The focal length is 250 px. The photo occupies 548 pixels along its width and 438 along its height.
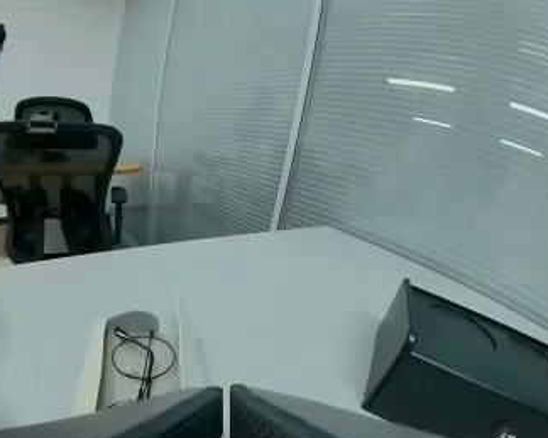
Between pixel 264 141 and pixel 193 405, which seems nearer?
pixel 193 405

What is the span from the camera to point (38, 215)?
0.770 metres

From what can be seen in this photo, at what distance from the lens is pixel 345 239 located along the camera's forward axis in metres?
0.776

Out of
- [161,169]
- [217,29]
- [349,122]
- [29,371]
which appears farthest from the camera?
[161,169]

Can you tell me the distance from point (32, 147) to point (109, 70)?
2084 mm

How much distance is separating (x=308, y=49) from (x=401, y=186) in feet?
2.003

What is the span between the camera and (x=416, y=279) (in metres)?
0.575

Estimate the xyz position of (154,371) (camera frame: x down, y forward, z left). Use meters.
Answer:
(0.124, 0.171, 0.095)

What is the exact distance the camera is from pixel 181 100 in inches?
57.32

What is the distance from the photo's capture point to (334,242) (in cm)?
69.9

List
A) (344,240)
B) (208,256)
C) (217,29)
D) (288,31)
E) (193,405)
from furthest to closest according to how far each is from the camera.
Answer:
(217,29) → (288,31) → (344,240) → (208,256) → (193,405)

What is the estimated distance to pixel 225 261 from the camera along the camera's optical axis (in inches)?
16.73

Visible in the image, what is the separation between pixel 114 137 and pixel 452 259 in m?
1.156

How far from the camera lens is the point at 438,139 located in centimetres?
70.5

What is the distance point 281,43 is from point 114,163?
844 millimetres

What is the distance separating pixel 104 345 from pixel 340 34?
3.651 feet

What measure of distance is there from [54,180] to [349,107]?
1098 mm

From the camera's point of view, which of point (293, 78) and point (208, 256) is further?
point (293, 78)

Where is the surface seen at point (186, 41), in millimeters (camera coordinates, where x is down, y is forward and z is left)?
(-1111, 1392, 484)

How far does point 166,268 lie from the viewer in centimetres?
35.0

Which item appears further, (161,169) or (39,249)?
(161,169)

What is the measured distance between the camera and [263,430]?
0.238 feet

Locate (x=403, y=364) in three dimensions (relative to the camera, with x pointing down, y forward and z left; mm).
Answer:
(108, 176, -105)
